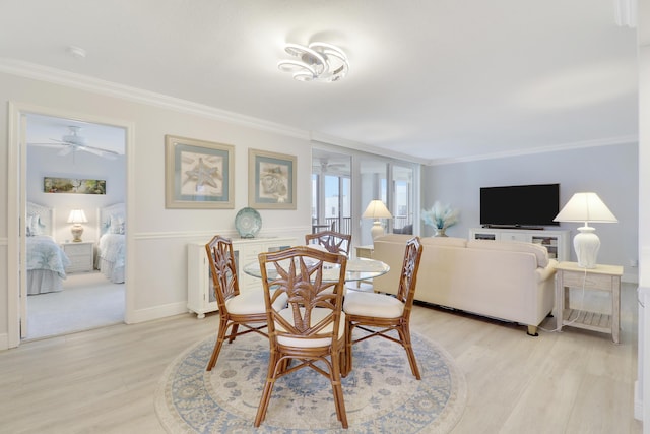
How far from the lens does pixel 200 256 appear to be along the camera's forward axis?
3398 mm

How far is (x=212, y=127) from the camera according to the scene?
382cm

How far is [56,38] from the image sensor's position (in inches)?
87.6

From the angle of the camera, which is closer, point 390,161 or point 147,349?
point 147,349

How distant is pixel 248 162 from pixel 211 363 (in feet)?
8.35

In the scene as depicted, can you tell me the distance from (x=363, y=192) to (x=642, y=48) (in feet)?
14.7

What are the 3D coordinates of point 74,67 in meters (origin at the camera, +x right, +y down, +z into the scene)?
(-2.07, -1.24, 2.69)

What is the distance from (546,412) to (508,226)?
502 cm

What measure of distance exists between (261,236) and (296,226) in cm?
64

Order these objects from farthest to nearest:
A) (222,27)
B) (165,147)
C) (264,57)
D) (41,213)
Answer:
(41,213), (165,147), (264,57), (222,27)

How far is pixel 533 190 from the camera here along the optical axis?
586 cm

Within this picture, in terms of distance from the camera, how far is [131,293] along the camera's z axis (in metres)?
3.23

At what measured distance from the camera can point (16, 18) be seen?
2006mm

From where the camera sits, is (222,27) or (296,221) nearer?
(222,27)

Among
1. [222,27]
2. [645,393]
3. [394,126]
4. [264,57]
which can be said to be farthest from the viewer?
[394,126]

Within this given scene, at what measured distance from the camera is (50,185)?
593 centimetres

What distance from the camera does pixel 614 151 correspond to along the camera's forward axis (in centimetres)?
515

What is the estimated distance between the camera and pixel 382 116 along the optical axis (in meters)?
4.06

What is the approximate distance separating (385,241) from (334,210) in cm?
192

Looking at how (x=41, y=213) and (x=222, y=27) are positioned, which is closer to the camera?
(x=222, y=27)

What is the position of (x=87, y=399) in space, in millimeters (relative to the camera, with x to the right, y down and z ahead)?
(-1428, 1101, 1952)

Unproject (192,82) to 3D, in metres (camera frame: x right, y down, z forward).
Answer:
(-1.22, -1.24, 2.99)

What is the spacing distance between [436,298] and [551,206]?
360 cm
